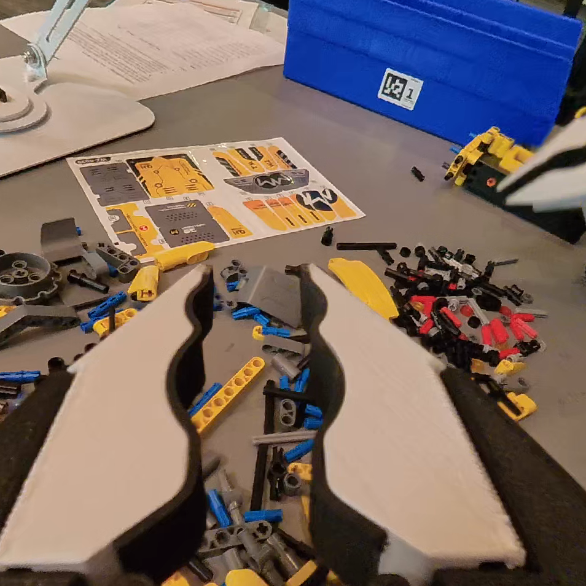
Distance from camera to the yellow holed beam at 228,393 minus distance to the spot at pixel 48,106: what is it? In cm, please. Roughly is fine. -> -17 cm
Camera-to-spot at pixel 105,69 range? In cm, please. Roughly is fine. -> 49 cm
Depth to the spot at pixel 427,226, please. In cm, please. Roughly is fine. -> 40 cm
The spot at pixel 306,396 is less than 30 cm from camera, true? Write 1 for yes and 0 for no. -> 1
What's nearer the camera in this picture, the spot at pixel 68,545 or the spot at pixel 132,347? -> The spot at pixel 68,545
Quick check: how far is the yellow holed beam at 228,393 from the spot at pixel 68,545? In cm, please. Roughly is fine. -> 18 cm
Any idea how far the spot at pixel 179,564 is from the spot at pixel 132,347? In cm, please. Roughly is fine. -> 4 cm
